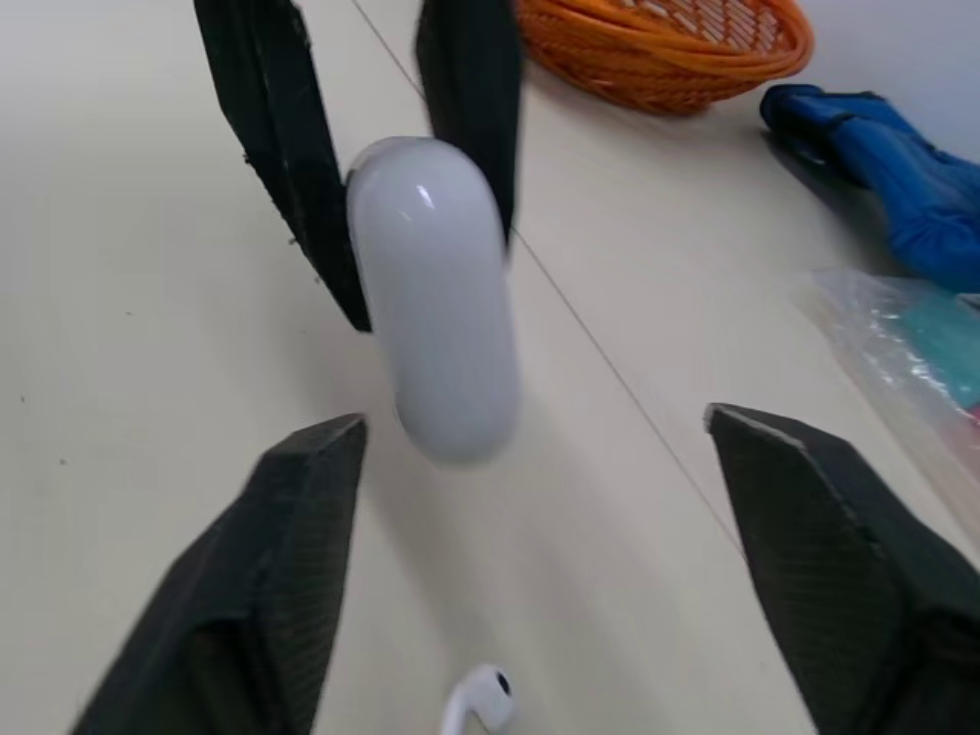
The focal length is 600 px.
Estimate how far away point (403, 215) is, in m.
0.085
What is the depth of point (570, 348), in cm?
30.0
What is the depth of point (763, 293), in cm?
39.2
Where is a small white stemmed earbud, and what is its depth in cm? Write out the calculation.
Position in the image: (484, 695)
Endpoints: (448, 701), (512, 696)
Apparent span = sqrt((512 - 448)**2 + (701 - 696)**2) = 64 px
Real span ~ 2.1 cm
Distance = focal length * real span / apparent span = 600 * 2.1 / 64 = 19.7 cm
